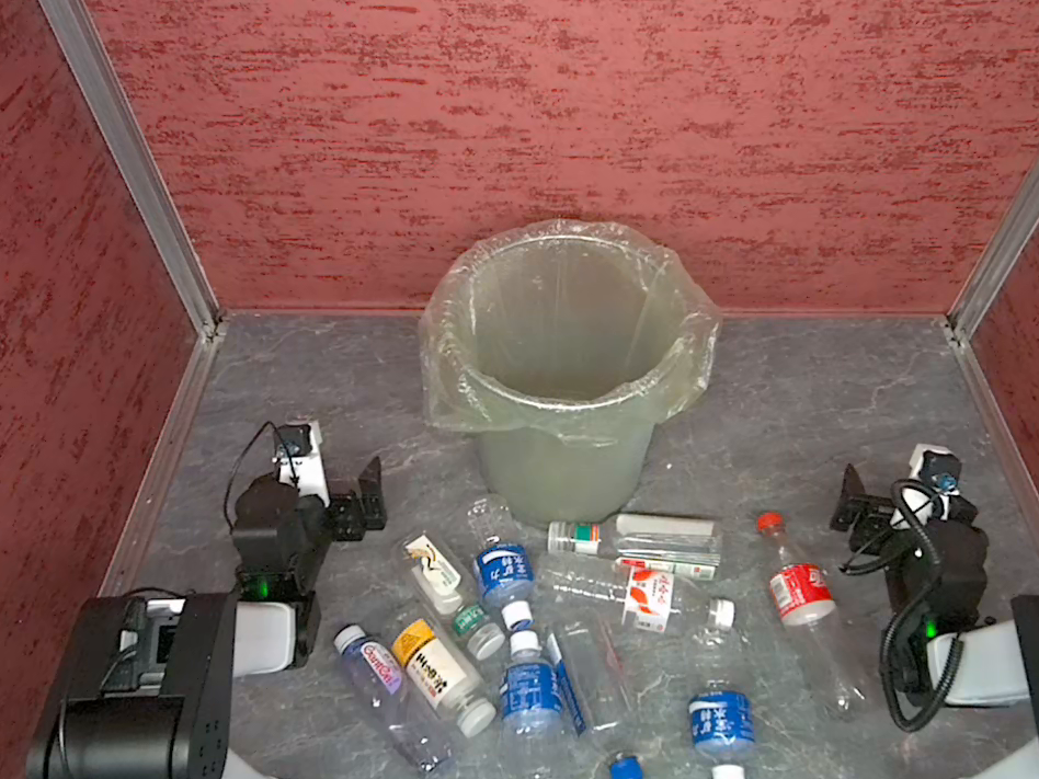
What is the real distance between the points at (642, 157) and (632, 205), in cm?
7.7
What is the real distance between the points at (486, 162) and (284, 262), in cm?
37.0
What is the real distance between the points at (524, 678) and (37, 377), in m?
0.623
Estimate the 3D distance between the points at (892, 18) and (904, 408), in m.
0.514
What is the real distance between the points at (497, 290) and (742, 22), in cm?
41.2
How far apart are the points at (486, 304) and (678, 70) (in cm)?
36.2
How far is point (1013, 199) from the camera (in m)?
1.093
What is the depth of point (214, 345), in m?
1.238
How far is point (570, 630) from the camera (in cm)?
89.3
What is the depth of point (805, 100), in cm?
97.5
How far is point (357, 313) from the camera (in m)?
1.234
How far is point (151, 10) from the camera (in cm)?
91.3
